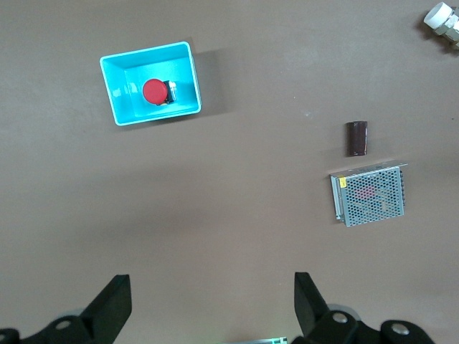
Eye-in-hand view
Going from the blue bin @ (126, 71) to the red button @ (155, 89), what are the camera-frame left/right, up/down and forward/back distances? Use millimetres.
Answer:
Right: 70 mm, down: 53 mm, back: 65 mm
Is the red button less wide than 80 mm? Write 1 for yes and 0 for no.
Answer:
1
